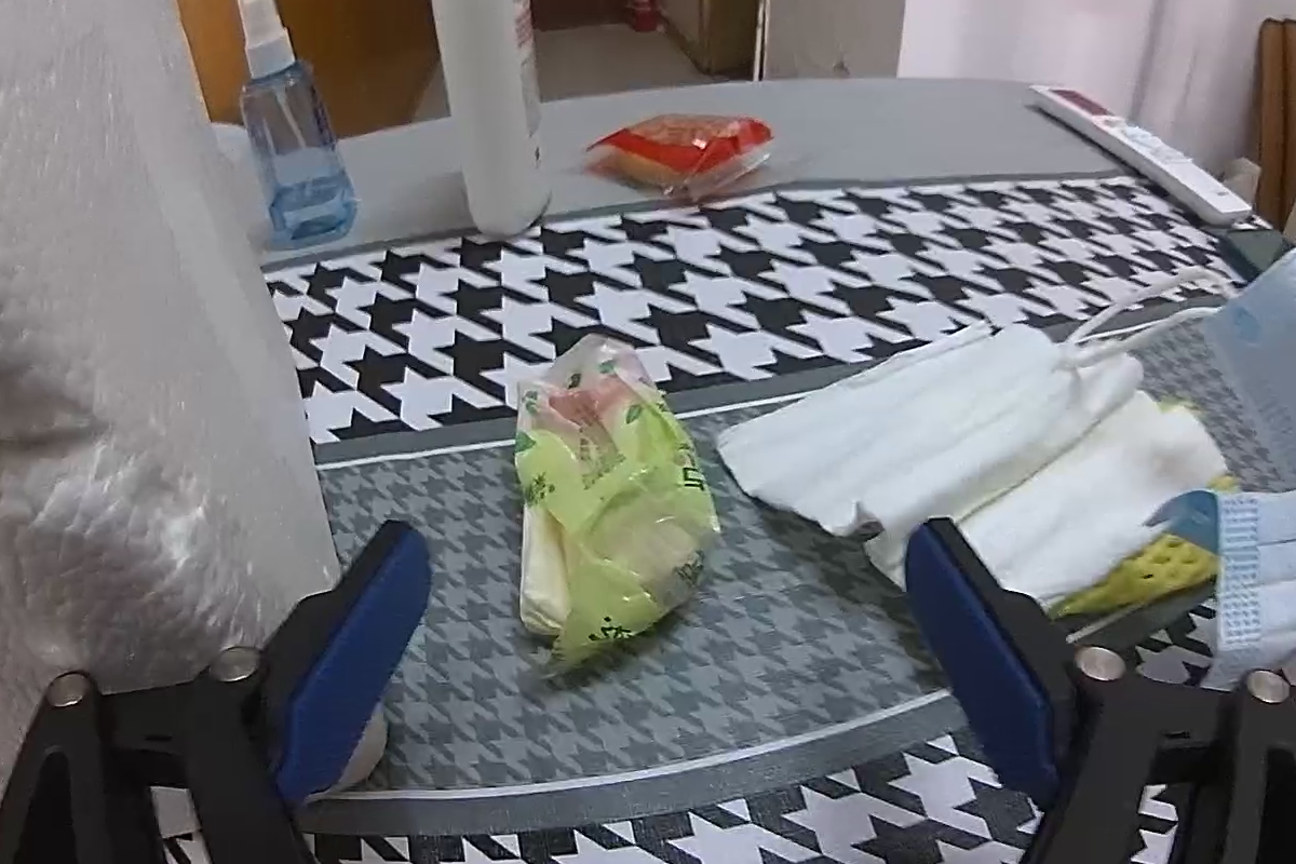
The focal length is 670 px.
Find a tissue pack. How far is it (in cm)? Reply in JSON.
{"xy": [613, 510], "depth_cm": 13.6}
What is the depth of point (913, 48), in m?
1.190
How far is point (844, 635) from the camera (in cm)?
14.6
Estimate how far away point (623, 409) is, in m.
0.160
